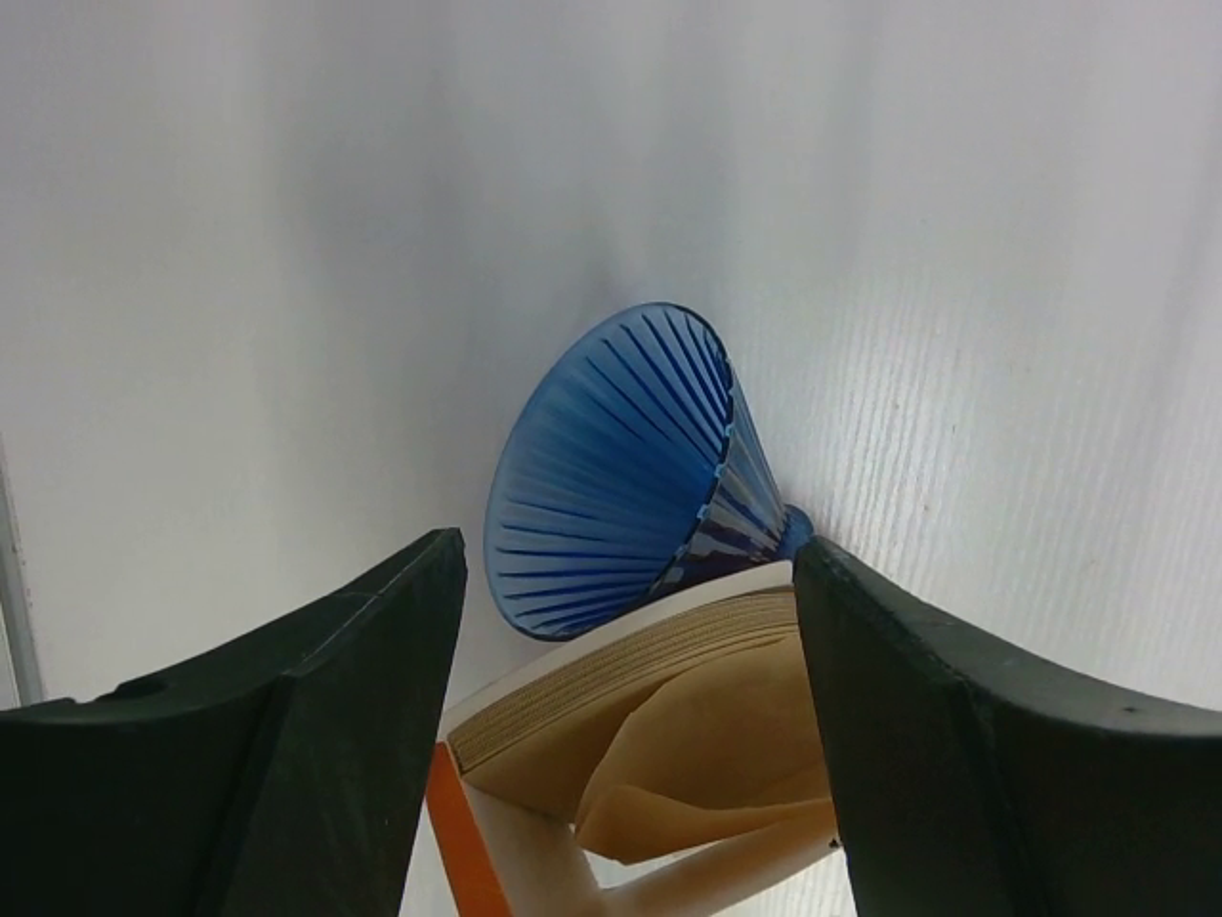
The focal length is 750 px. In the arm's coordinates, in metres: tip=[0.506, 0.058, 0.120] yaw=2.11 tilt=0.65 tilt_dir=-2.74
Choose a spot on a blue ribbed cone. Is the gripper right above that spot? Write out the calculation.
Blue ribbed cone: at (621, 524)
Spot straight below the gripper: (600, 460)
Offset right in the image: about 0.007 m
Offset up in the image: about -0.020 m
Image right, in the arm's axes = (cos(yaw), sin(yaw)) = (cos(2.11), sin(2.11)) = (-0.513, 0.858)
Image up, in the arm's axes = (-sin(yaw), cos(yaw)) = (-0.858, -0.513)
Move = offset right * image right + offset up * image up = 0.007 * (-0.513, 0.858) + (-0.020) * (-0.858, -0.513) = (0.014, 0.016) m
New position = tip + move = (0.506, 0.058) + (0.014, 0.016) = (0.520, 0.074) m
Length of the move = sqrt(0.014^2 + 0.016^2) = 0.021 m
Lined up (within 0.02 m)? 0.021 >= 0.02, so no
